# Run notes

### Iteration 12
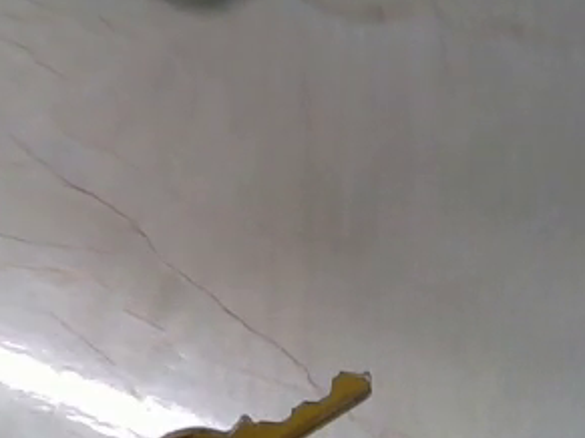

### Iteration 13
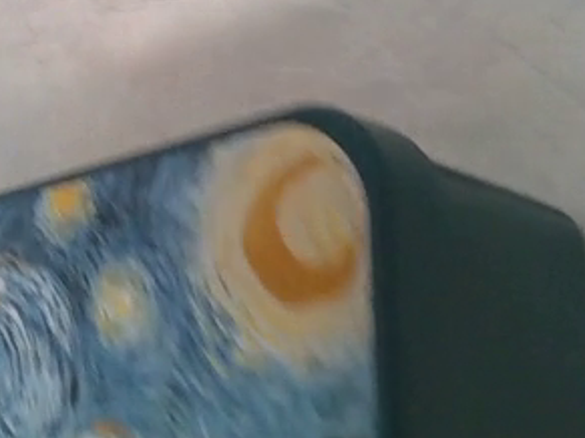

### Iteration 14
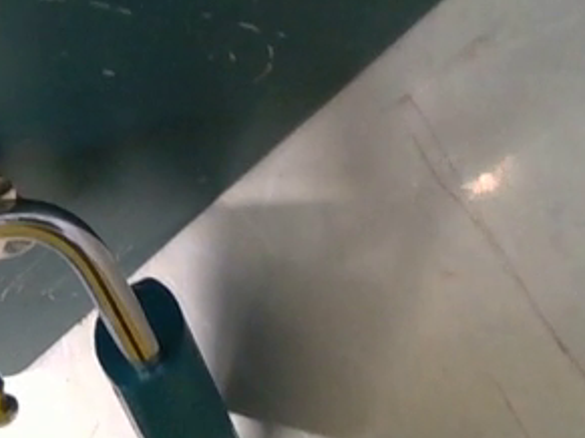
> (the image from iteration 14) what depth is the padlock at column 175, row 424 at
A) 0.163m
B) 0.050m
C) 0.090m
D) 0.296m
C
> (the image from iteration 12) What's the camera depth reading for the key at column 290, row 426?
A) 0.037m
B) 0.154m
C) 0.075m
B
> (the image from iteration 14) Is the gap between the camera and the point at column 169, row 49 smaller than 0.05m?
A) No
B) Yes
A
